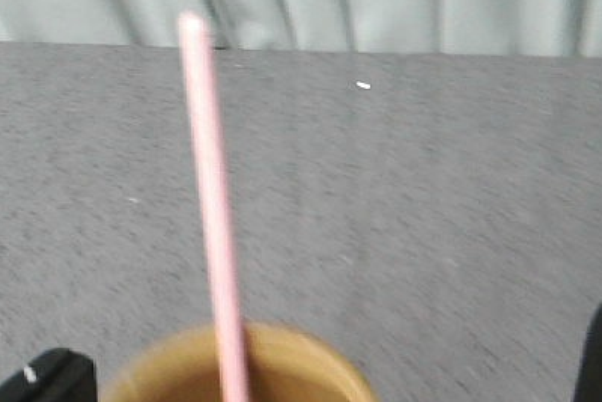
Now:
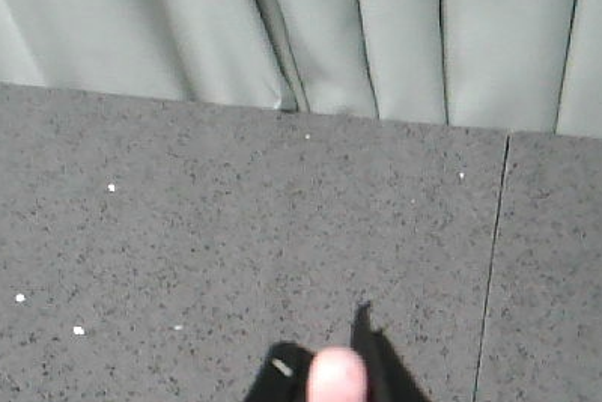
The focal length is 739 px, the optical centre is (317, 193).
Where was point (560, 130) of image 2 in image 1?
[442, 49]
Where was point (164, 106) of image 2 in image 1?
[115, 49]
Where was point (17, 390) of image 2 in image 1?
[1, 247]
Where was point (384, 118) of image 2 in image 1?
[302, 49]
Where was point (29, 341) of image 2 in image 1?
[8, 215]
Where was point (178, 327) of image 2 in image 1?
[130, 199]
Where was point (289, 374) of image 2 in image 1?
on the gripper
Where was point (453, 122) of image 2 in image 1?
[358, 49]
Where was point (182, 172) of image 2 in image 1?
[132, 96]
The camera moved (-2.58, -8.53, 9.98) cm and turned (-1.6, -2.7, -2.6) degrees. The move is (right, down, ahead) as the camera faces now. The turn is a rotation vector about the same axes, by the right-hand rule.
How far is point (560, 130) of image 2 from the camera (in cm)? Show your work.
In image 1: (442, 49)
Lens distortion: small
Corrected for the turn = (442, 49) rotated by (1.6, 2.7, 2.6) degrees = (486, 33)
Shift in y = 33 - 130 = -97 px
Pixels from centre = 33 - 193 = -160 px
Depth = (focal length × move down - pixels from centre × move ahead) / shift = (739 × (-8.53) - (-160) × 9.98) / (-97) = (-6303.67 - (-1596.8)) / (-97) = -4706.87 / (-97) = 48.5 cm
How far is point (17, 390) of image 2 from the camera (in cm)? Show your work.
In image 1: (1, 247)
Lens distortion: small
Corrected for the turn = (1, 247) rotated by (1.6, 2.7, 2.6) degrees = (40, 212)
Shift in y = 212 - 390 = -178 px
Pixels from centre = 212 - 193 = 19 px
Depth = (focal length × move down - pixels from centre × move ahead) / shift = (739 × (-8.53) - 19 × 9.98) / (-178) = (-6303.67 - 189.62) / (-178) = -6493.29 / (-178) = 36.5 cm
